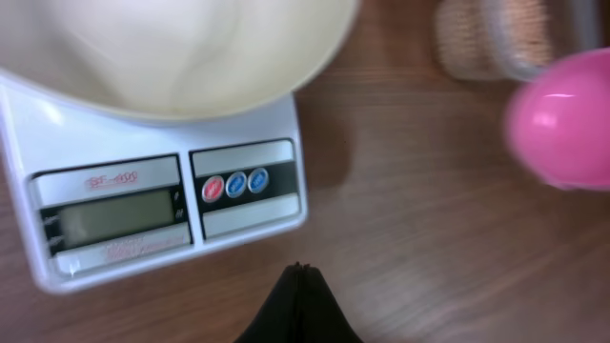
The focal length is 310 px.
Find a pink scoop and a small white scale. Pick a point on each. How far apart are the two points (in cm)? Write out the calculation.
Pink scoop: pixel (558, 124), depth ~ 18.1 cm
Small white scale: pixel (140, 195), depth ~ 16.6 cm
Difference in the image plane ~ 24.2 cm
Depth difference = 18.1 - 16.6 = 1.5 cm
Total distance = sqrt(difference in the image plane**2 + depth difference**2) = sqrt(24.2**2 + 1.5**2) = 24.2 cm
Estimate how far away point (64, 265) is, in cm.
15.2
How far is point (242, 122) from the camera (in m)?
0.19
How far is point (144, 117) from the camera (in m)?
0.10
